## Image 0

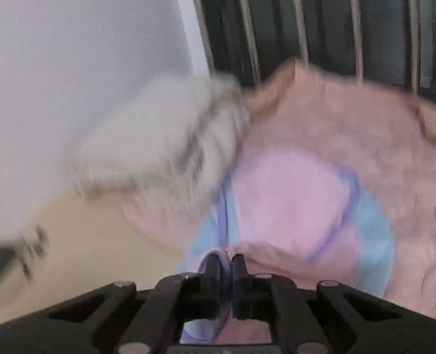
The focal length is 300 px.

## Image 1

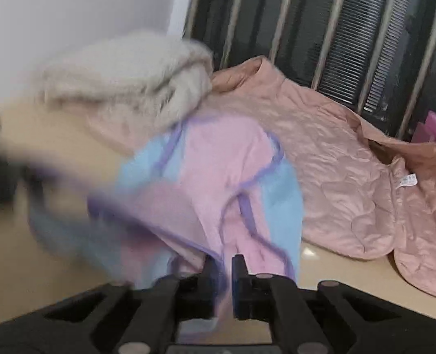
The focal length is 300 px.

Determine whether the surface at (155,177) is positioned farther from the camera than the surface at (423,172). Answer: No
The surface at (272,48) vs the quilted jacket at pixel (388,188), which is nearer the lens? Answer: The quilted jacket at pixel (388,188)
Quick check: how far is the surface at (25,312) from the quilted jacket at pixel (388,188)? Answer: 47.4 cm
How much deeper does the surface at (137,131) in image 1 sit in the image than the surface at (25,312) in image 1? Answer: 27.8 cm
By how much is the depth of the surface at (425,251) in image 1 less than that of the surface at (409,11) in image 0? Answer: 16.1 cm
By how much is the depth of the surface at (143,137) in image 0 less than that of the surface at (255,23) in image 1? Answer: 31.9 cm
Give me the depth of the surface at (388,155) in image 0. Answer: 44.8 cm
